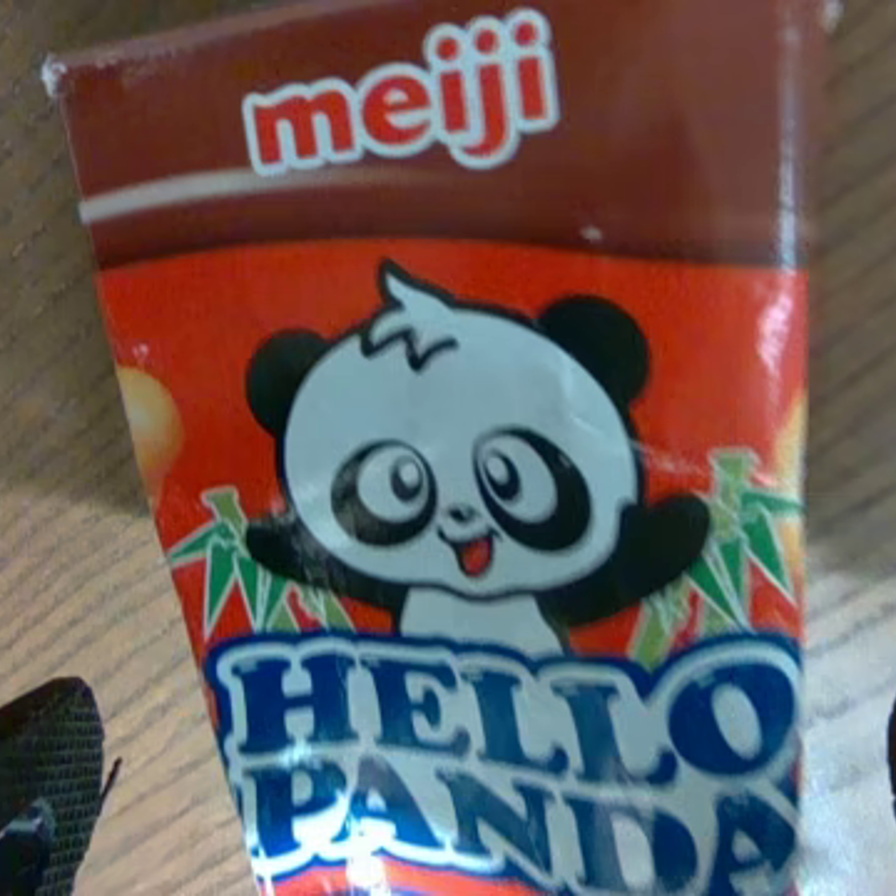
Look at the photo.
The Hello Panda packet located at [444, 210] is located 6 cm from the end effector's fingertips.
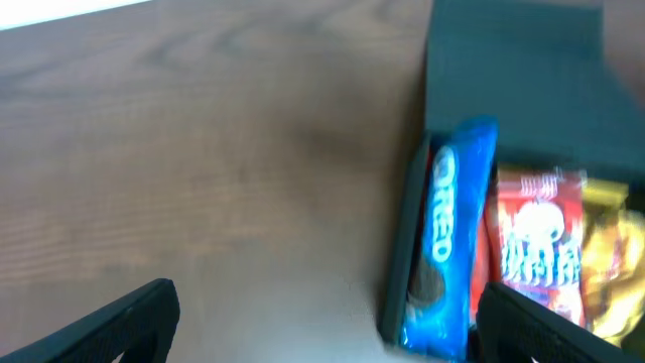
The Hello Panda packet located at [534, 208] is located 23 cm from the end effector's fingertips.
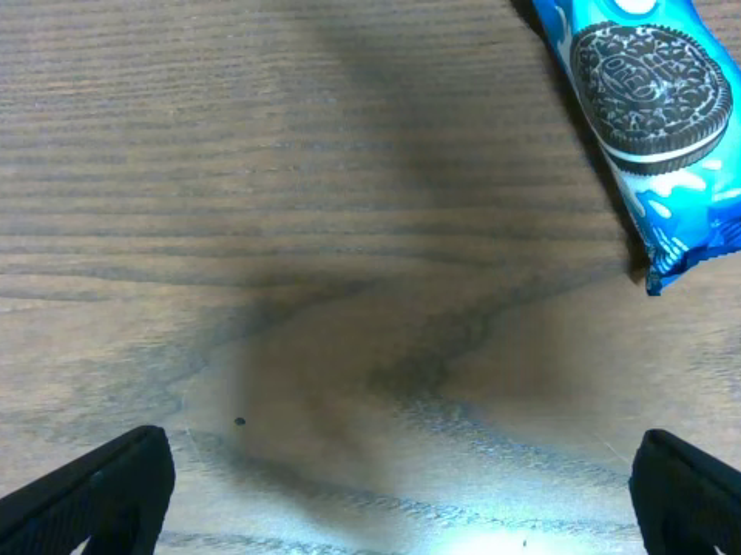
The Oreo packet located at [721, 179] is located 11 cm from the end effector's fingertips.
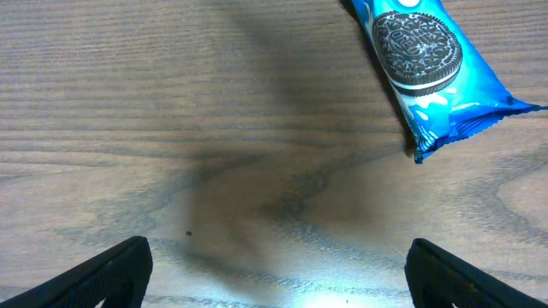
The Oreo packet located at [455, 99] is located 11 cm from the end effector's fingertips.
